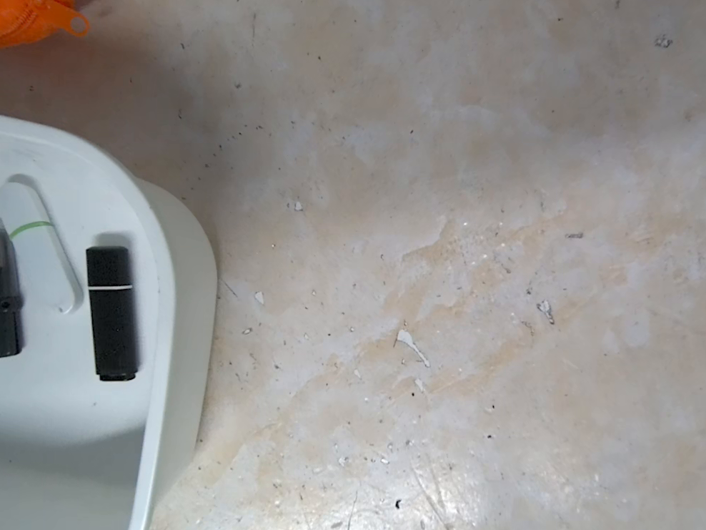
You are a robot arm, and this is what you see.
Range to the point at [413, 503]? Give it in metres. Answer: 0.224
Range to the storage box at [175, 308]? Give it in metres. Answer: 0.164
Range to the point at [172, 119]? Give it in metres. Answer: 0.234
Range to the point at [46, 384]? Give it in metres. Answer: 0.241
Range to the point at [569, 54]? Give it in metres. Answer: 0.214
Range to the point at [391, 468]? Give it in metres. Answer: 0.225
